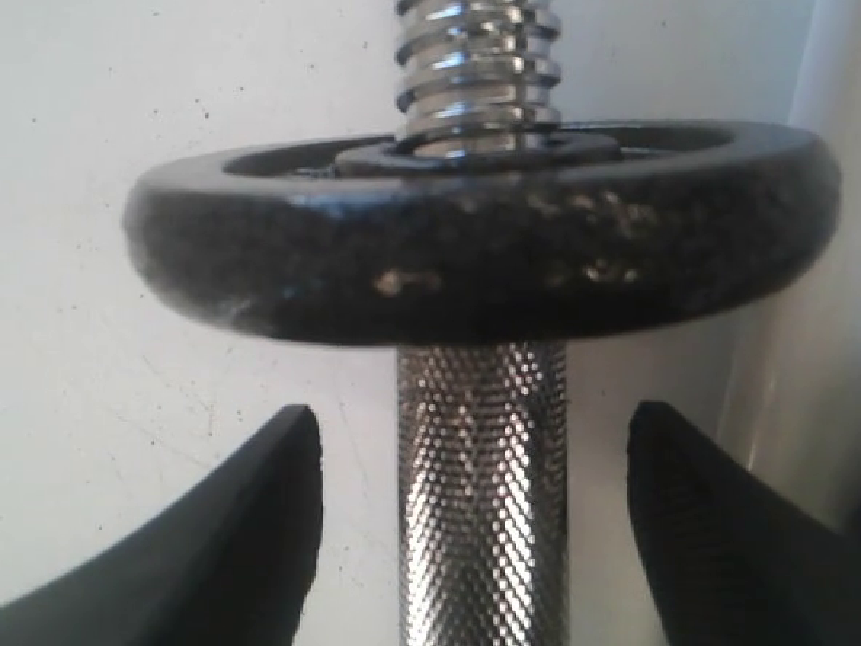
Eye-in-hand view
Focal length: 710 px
1. How far are the fingers' ends from the knurled bar at column 480, row 488? [cm]
That's about 2.7 centimetres.
